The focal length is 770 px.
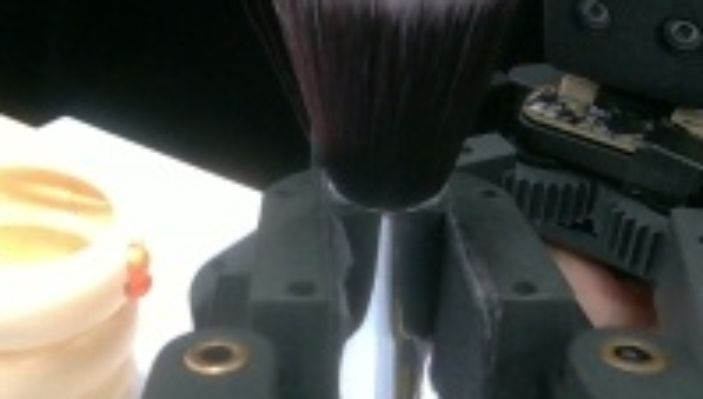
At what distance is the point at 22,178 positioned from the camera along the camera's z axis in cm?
32.3

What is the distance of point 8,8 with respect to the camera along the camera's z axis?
1.386 metres

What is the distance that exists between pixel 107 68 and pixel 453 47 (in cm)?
136.5

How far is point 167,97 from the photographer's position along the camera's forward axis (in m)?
1.320

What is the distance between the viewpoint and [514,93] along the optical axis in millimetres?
202

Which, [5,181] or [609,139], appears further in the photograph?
[5,181]

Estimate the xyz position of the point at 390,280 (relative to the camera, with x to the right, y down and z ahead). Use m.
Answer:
(0.004, 0.010, 0.092)

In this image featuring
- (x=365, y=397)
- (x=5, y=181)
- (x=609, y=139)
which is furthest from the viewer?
(x=5, y=181)

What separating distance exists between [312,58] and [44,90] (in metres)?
1.487

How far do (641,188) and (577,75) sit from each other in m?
0.034

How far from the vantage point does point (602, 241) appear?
182 millimetres

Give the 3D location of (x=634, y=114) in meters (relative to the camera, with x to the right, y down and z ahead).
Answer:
(0.067, -0.020, 0.185)

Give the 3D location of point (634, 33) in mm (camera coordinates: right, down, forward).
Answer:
(63, -37, 175)

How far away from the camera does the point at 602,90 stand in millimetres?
192

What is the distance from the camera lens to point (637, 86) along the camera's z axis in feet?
0.600

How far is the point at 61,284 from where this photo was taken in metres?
0.264

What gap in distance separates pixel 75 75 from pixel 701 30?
1.368 meters

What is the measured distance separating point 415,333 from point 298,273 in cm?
2.2

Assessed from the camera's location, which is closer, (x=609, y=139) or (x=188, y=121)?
(x=609, y=139)

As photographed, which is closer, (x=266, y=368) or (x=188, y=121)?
(x=266, y=368)

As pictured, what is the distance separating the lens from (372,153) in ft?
0.276

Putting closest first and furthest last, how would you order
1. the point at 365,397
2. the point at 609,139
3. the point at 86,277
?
1. the point at 365,397
2. the point at 609,139
3. the point at 86,277
